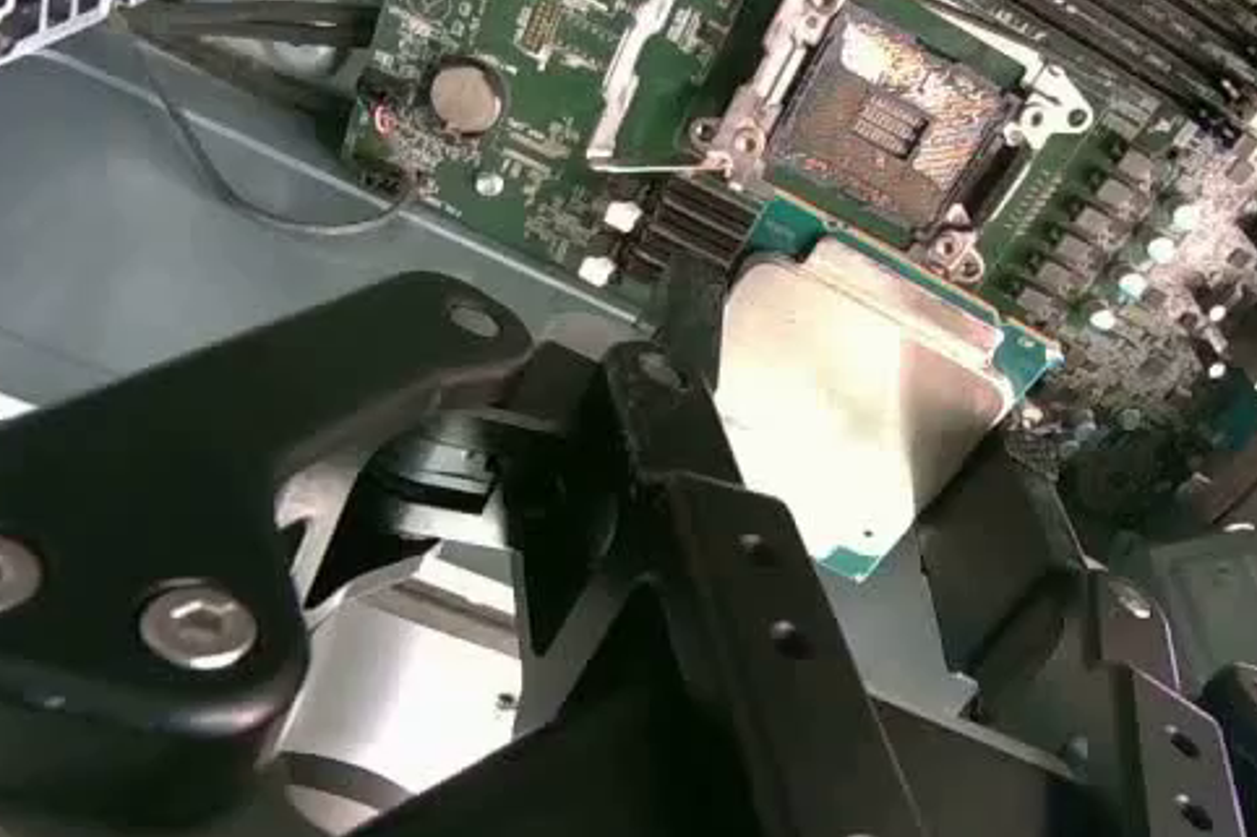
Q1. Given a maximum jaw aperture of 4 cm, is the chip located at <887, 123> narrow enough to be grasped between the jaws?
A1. nope

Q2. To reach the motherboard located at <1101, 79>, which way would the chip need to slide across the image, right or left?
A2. right

